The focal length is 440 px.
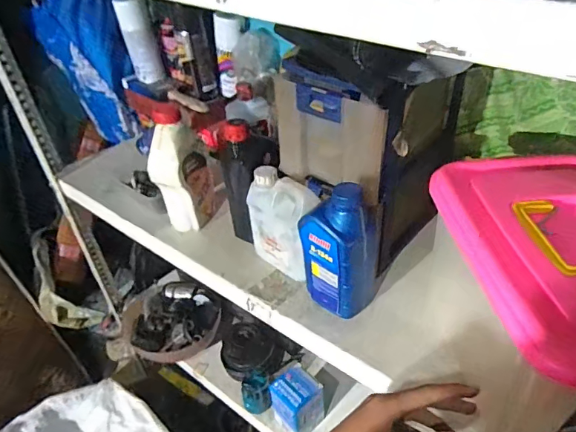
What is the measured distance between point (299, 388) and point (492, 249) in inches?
24.57

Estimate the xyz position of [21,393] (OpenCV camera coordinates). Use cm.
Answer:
(-79.0, 54.1, 140.4)

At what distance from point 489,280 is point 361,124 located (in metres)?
0.264

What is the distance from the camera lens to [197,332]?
114.1 cm

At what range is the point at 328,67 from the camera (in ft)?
1.811

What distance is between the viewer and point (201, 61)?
3.257 feet

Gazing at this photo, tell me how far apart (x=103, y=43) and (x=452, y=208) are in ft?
3.205

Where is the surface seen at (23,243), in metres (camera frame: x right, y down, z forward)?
(-0.742, 0.089, 1.369)

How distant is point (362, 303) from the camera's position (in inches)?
26.31

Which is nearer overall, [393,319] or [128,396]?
[393,319]

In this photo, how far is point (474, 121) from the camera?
749 millimetres

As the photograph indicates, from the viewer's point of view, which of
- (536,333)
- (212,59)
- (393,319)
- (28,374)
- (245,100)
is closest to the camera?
(536,333)

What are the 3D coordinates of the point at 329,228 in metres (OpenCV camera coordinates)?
(0.057, 0.019, 0.584)

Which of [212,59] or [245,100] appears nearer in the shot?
[245,100]

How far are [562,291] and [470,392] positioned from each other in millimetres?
128

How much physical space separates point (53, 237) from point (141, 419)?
2.134 feet

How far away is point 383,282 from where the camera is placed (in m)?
0.718

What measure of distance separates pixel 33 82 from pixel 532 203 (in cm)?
128.5

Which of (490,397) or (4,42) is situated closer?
(490,397)

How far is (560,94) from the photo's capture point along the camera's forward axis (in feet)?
2.107

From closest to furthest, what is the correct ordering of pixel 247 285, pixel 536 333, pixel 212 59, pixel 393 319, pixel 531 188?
1. pixel 536 333
2. pixel 531 188
3. pixel 393 319
4. pixel 247 285
5. pixel 212 59

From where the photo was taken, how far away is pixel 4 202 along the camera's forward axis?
1335 mm

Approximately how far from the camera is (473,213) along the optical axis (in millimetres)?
492
